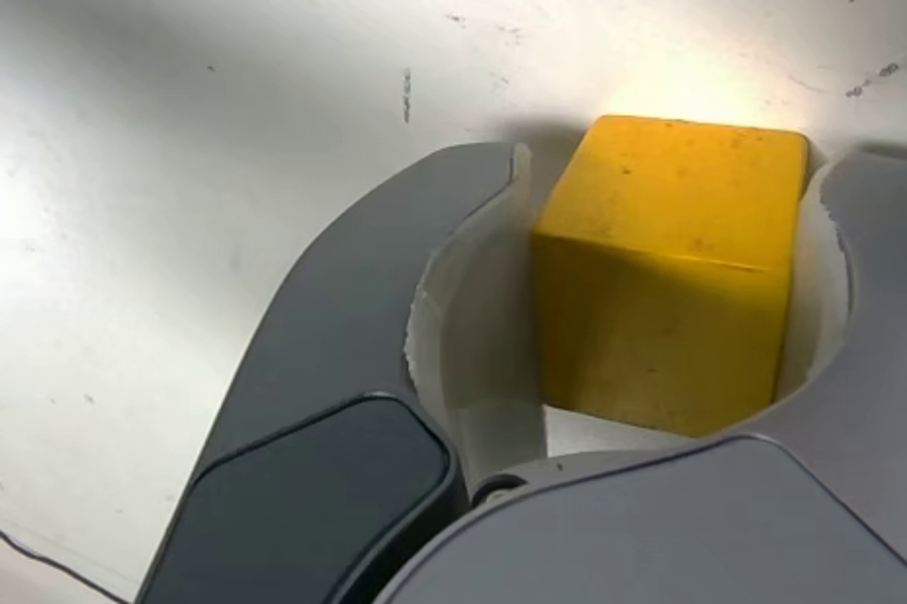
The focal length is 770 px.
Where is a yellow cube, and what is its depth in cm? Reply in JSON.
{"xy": [665, 225], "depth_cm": 11.6}
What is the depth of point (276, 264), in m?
0.21
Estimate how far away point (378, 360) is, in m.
0.08
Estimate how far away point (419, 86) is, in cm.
15.9
